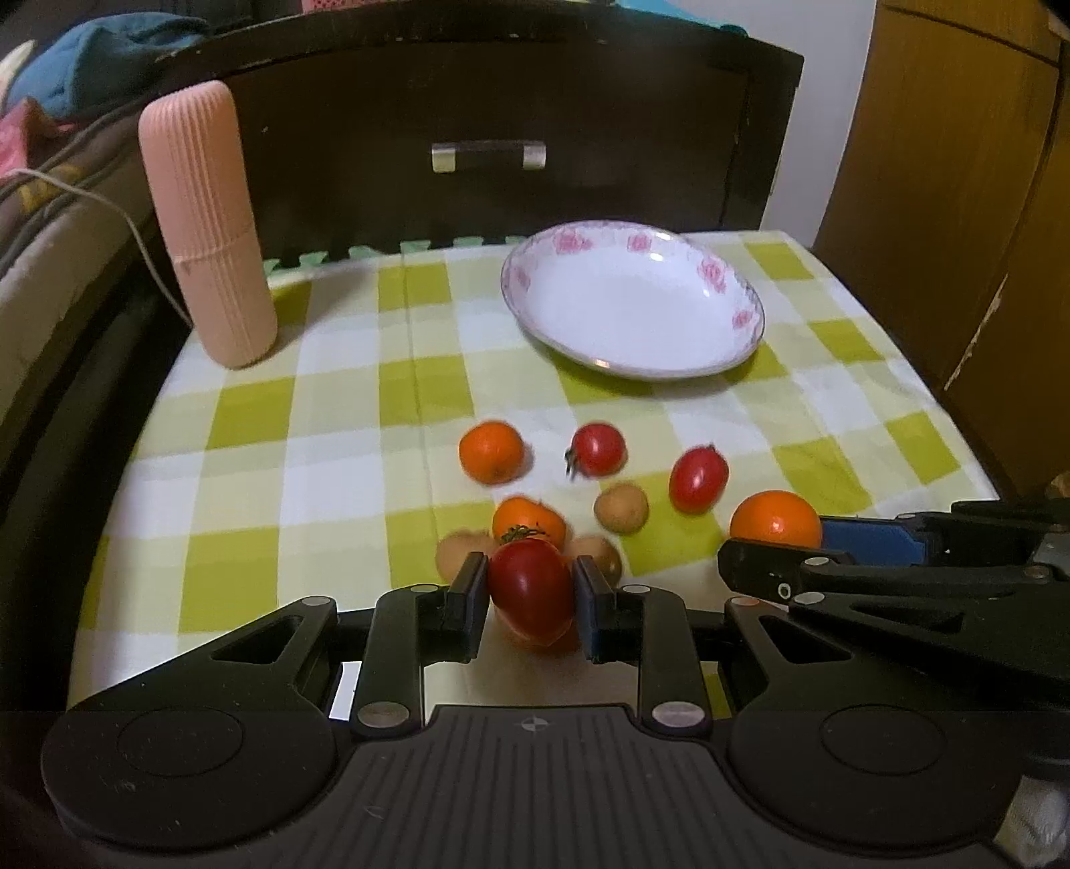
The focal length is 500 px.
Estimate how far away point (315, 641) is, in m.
0.08
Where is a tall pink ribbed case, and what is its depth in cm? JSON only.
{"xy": [191, 143], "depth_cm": 17.4}
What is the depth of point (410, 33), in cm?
26.2
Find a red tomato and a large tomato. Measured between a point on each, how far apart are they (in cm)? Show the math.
Red tomato: pixel (700, 472), depth ≈ 24.0 cm
Large tomato: pixel (529, 580), depth ≈ 14.0 cm
Offset in the image plane ≈ 8.8 cm
Depth offset = 24.0 − 14.0 = 10.0 cm
Total distance = √(offset in the image plane² + depth offset²) = √(8.8² + 10.0²) = 13.3 cm
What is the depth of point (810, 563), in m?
0.12
